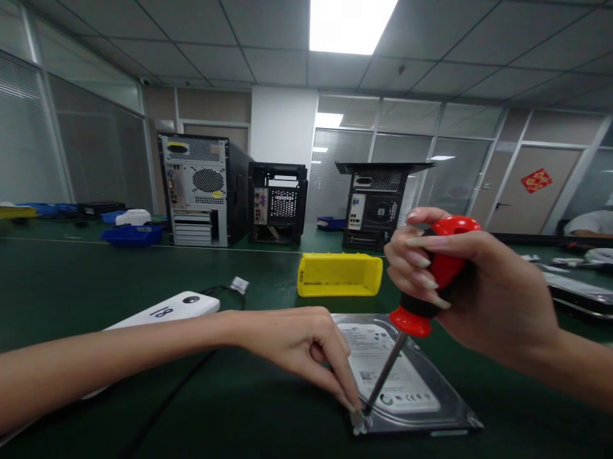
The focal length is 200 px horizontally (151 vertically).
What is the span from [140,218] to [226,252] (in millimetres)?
547

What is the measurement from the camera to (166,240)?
2.101 feet

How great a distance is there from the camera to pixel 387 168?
0.620m

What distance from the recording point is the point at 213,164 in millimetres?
559

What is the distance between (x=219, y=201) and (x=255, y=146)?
9.605 ft

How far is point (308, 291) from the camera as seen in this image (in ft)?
1.175

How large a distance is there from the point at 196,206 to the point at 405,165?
0.657m

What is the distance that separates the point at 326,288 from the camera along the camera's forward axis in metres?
0.373

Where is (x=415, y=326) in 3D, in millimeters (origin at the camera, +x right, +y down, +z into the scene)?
(72, 85, 132)

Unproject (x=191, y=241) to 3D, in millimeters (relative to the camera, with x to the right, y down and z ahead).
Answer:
(-367, 51, 635)

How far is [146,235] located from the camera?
607 millimetres

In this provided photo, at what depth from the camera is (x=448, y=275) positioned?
0.118 metres

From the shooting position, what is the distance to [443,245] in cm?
10.8

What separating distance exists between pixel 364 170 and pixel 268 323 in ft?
2.057

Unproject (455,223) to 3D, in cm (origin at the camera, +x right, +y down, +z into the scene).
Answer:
(9.2, -0.4, 12.3)

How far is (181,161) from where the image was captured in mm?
552
